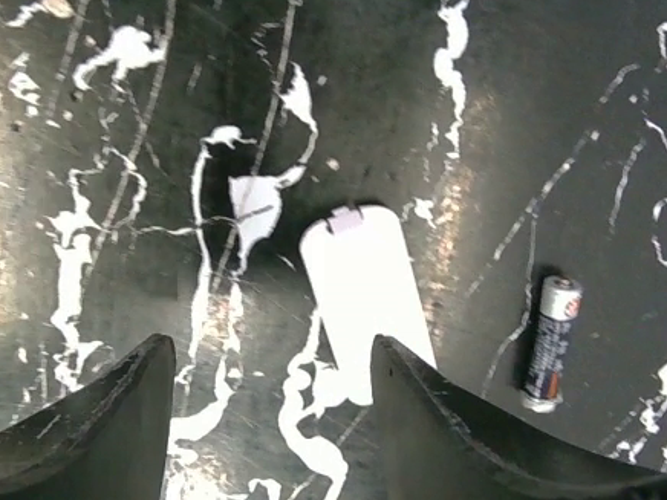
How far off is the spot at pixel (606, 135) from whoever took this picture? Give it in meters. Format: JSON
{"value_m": 0.168}
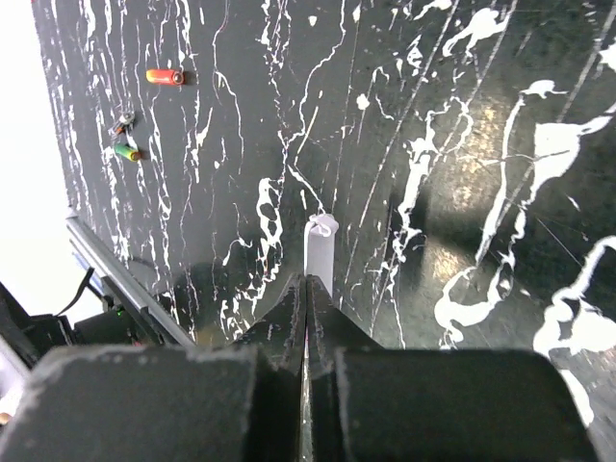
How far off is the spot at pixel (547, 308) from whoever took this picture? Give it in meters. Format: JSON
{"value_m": 0.134}
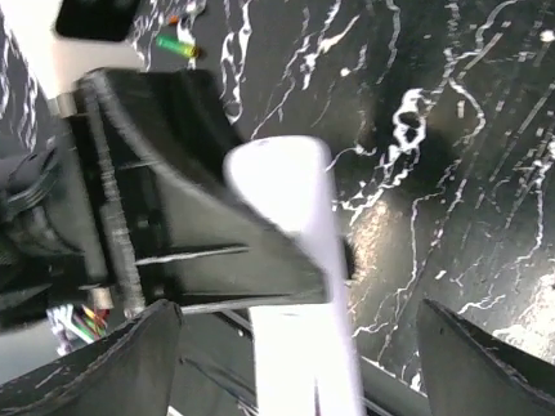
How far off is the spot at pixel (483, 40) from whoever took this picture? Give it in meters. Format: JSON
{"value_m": 0.325}
